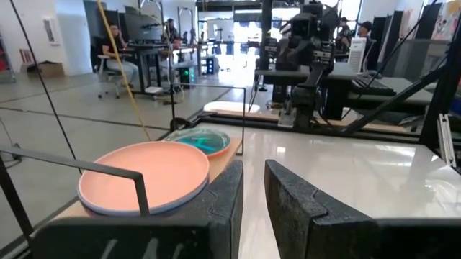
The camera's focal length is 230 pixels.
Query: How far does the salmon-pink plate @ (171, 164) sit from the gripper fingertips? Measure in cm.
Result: 34.6
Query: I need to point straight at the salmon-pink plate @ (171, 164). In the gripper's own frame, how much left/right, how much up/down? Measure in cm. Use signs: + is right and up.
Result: (-12.3, -14.8)
